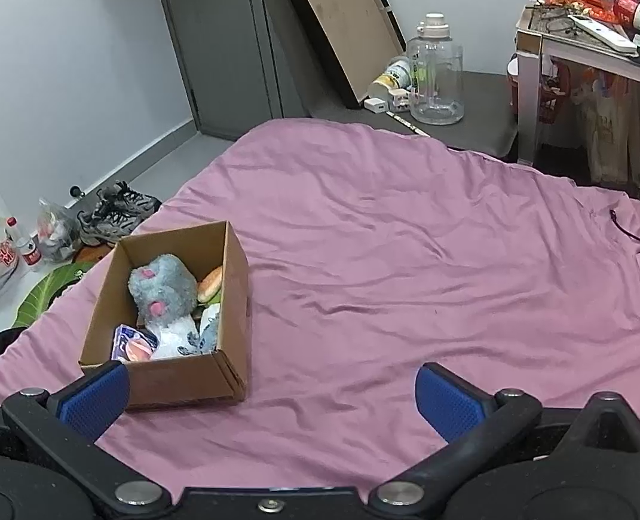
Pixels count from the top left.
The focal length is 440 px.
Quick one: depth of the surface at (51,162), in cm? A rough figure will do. 135cm
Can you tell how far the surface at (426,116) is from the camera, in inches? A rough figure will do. 35in
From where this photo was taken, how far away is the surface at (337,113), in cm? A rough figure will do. 96cm
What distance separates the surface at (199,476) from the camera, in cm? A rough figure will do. 38cm
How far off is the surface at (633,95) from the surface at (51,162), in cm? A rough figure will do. 174cm
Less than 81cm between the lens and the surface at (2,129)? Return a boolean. false
